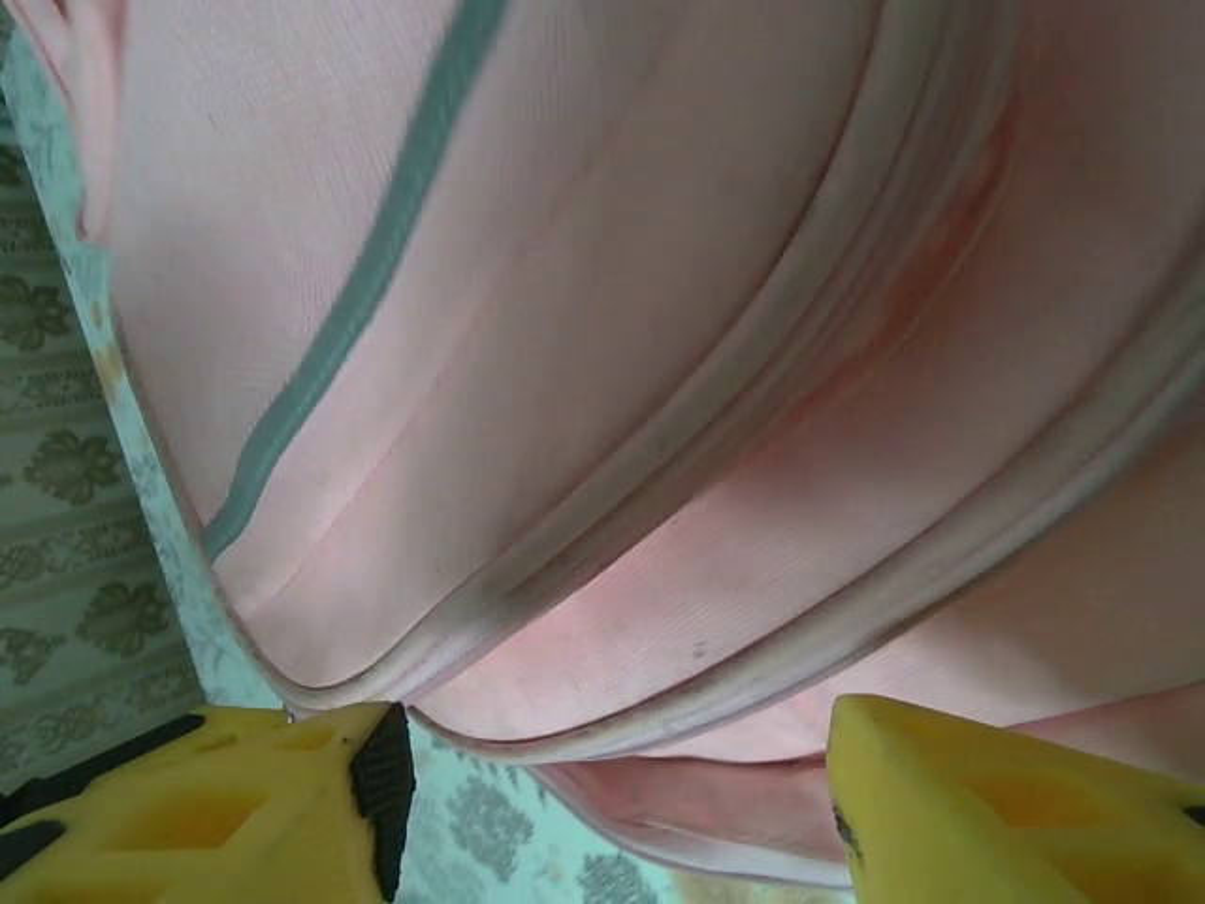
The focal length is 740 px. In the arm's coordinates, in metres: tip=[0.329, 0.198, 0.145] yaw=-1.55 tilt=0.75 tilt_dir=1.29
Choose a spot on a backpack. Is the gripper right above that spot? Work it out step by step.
Backpack: pixel (637, 377)
Going straight down, the gripper lands at: (753, 634)
Offset right in the picture: about -0.011 m
Offset up in the picture: about 0.042 m
Picture right, in the arm's axes = (cos(yaw), sin(yaw)) = (cos(-1.55), sin(-1.55)) = (0.021, -1.000)
Picture up, in the arm's axes = (-sin(yaw), cos(yaw)) = (1.000, 0.021)
Move = offset right * picture right + offset up * picture up = -0.011 * (0.021, -1.000) + 0.042 * (1.000, 0.021) = (0.042, 0.012) m
Goal = tip + move = (0.329, 0.198) + (0.042, 0.012) = (0.371, 0.210) m
Distance to move = sqrt(0.042^2 + 0.012^2) = 0.044 m
Lined up (within 0.02 m)? 0.044 >= 0.02, so no
